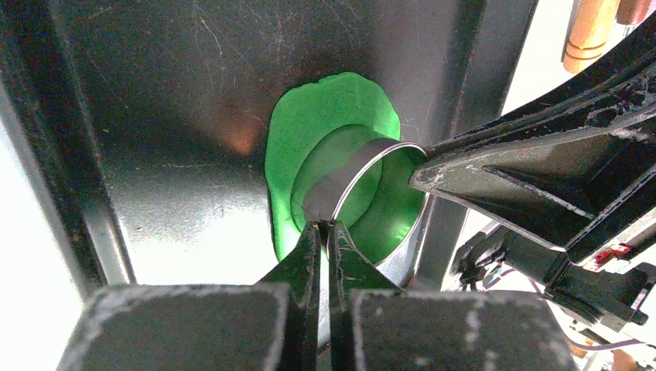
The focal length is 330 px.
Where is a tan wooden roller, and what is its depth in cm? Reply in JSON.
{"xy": [582, 35], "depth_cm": 28.7}
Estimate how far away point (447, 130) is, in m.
0.225
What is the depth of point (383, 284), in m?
0.083
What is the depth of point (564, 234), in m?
0.153
